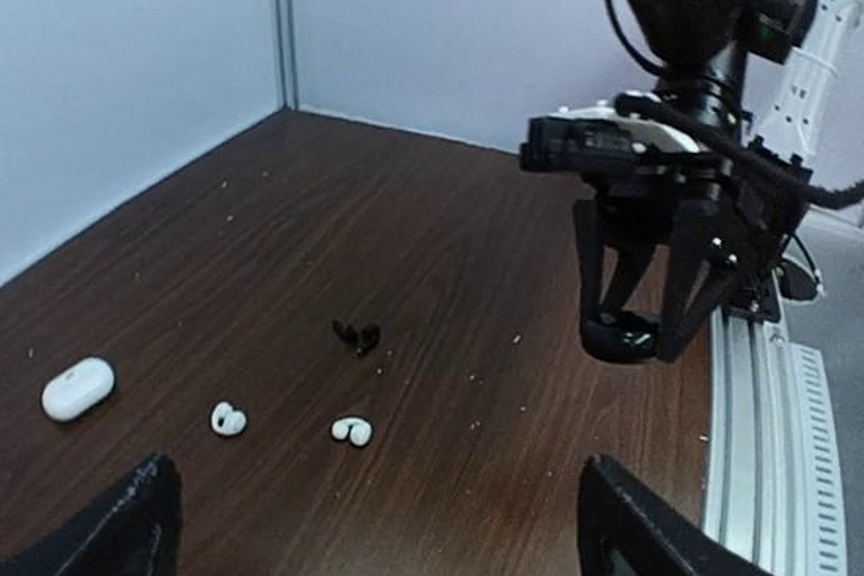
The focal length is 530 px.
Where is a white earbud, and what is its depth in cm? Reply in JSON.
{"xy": [354, 428], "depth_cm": 35.8}
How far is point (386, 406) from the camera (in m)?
0.387
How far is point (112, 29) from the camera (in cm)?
59.8
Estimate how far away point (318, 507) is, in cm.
31.4
